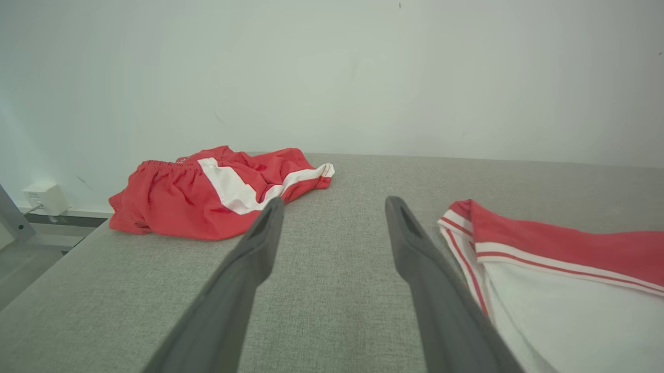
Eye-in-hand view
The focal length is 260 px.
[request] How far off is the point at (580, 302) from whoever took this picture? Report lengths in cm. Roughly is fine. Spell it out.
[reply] twenty centimetres
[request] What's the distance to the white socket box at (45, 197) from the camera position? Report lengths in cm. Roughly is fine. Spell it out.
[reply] seventy centimetres
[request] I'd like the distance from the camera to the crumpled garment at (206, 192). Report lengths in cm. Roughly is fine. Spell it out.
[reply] thirty centimetres
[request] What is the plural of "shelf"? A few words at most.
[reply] Shelves
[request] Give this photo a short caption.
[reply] Gripper between red and white garments
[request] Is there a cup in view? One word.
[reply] No
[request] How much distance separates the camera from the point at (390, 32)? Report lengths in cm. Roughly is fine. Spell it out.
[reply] fifty centimetres
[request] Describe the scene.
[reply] Two dark gripper fingers reach over a grey, fabric-like surface in front of a plain pale wall. A crumpled red cloth item with white stripes lies on the left, and a white one with red and white trim lies on the right, partly out of frame. A small white box is mounted low at the far left.
